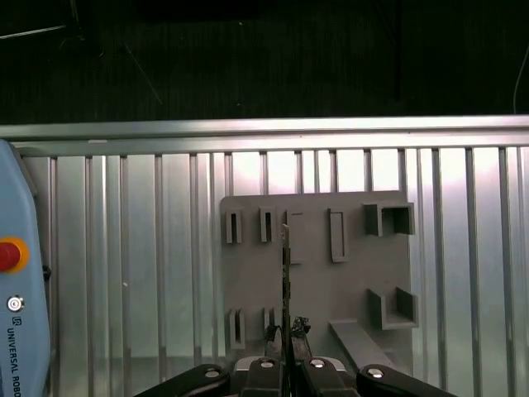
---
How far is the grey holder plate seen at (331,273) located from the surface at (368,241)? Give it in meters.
Around 0.054 m.

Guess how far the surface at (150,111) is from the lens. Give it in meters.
Looks like 1.148 m.

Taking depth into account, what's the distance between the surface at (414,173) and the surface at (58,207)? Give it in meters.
0.406 m

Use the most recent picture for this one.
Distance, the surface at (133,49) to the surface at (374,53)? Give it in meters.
The distance is about 0.862 m.

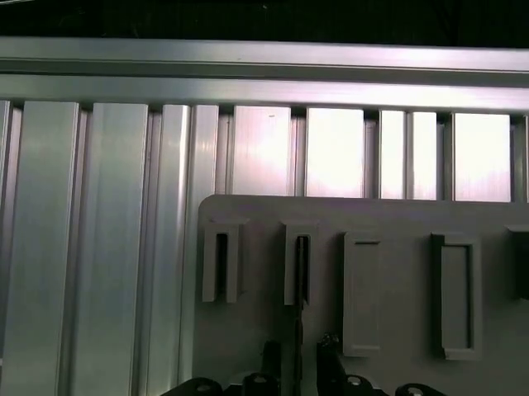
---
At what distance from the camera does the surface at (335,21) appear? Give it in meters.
Maybe 0.975 m.

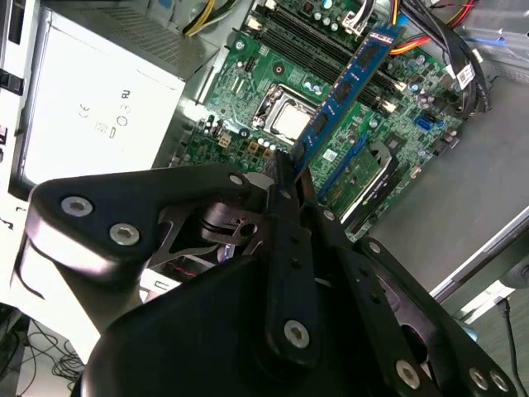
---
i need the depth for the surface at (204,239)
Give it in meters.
That's 0.109 m.

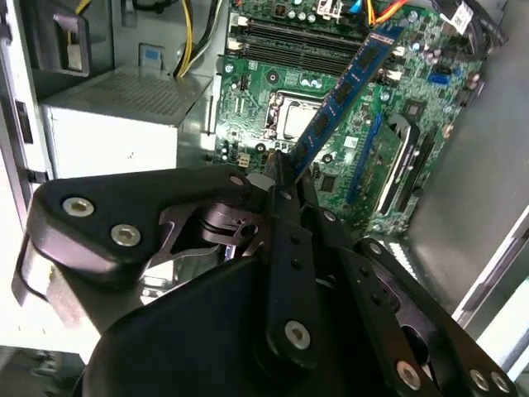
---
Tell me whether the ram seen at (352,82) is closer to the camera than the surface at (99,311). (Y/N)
N

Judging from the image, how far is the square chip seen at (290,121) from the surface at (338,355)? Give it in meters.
~0.285 m

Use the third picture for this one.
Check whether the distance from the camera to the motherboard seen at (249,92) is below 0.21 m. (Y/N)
N

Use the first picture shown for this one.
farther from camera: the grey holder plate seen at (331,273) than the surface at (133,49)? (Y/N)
N

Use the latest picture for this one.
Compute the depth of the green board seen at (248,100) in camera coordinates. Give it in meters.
0.331 m or so.

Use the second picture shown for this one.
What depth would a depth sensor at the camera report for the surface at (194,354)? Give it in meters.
The camera is 0.167 m from the surface at (194,354).

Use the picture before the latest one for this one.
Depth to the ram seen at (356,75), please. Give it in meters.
Looks like 0.143 m.

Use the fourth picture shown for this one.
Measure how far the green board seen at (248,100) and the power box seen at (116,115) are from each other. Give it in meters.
That's roughly 0.158 m.

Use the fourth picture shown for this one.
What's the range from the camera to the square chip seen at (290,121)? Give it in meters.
It's roughly 0.334 m from the lens.

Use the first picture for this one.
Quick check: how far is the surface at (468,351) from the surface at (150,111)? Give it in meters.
1.117 m

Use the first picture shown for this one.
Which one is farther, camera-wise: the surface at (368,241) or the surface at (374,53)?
The surface at (374,53), by depth.

